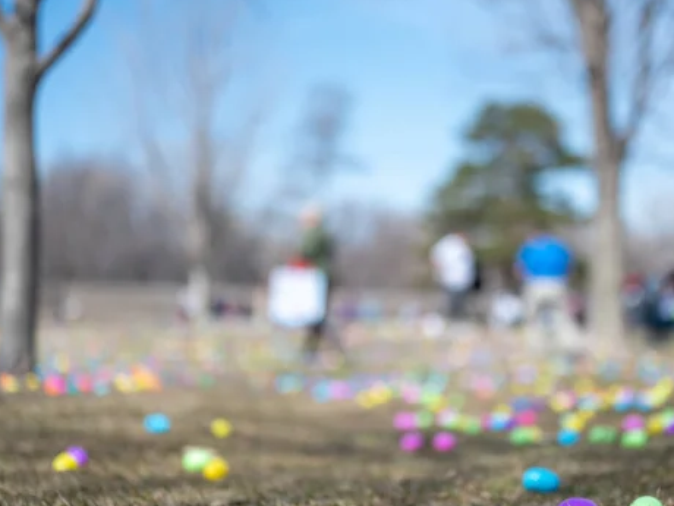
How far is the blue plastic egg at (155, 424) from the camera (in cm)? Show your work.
Edge pixels: (143, 423), (170, 423)
Actual span ≈ 15.6 cm
Span in the image = 170 − 143 = 27 px
Focal length ≈ 890 px
Depth = focal length × actual span / span in the image = 890 × 15.6 / 27 = 514.2 cm
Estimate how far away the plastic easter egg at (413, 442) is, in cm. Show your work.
Edge pixels: (399, 441), (424, 441)
Actual span ≈ 13.8 cm
Span in the image = 424 − 399 = 25 px
Depth = focal length × actual span / span in the image = 890 × 13.8 / 25 = 491.3 cm
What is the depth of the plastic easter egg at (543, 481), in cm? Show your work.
Edge pixels: (521, 477), (560, 481)
Actual span ≈ 14.5 cm
Span in the image = √((560 − 521)² + (481 − 477)²) = 39 px
Depth = focal length × actual span / span in the image = 890 × 14.5 / 39 = 330.9 cm
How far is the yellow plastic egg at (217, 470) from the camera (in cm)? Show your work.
Edge pixels: (202, 469), (229, 469)
Actual span ≈ 11.3 cm
Span in the image = 229 − 202 = 27 px
Depth = focal length × actual span / span in the image = 890 × 11.3 / 27 = 372.5 cm
